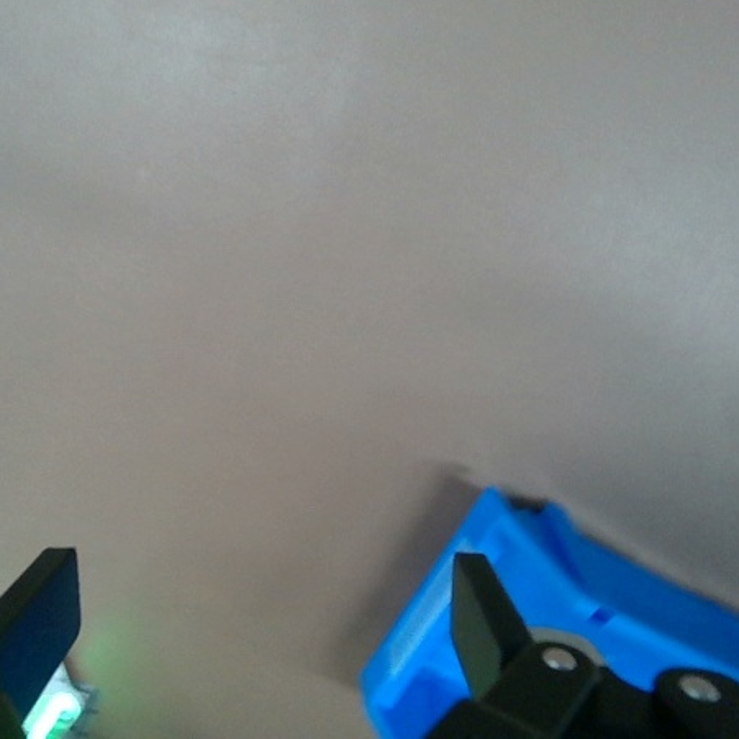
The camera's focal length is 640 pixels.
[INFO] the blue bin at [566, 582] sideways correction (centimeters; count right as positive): 19.6
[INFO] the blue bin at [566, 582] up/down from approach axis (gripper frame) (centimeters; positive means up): -12.7
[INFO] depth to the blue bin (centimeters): 45.2
